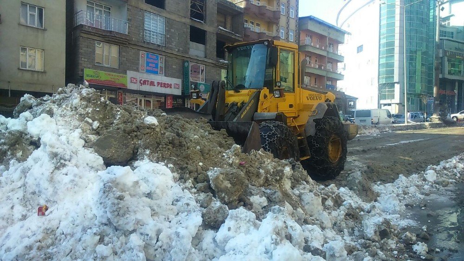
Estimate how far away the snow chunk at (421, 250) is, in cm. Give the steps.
Edge pixels: (423, 242), (423, 259)
Real size ≈ 20.4 cm
Size in pixels = 259 − 242 = 17 px
Focal length ≈ 350 px
Distance from the camera = focal length × real size ÷ size in pixels = 350 × 20.4 ÷ 17 = 420.0 cm
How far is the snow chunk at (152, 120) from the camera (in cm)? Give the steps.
Edge pixels: (143, 119), (157, 121)
Real size ≈ 19.3 cm
Size in pixels = √((157 − 143)² + (121 − 119)²) = 14 px
Distance from the camera = focal length × real size ÷ size in pixels = 350 × 19.3 ÷ 14 = 482.5 cm
